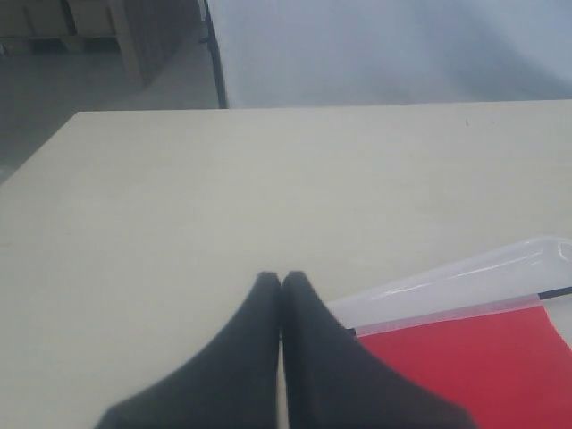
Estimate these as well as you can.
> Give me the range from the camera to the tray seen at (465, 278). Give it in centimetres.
35.6 cm
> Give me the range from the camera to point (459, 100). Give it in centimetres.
81.1 cm
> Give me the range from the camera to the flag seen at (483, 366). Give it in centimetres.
28.9 cm
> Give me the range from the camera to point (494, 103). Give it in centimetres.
63.3 cm
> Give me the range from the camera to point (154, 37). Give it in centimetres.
280.4 cm
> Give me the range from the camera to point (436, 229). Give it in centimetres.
41.3 cm
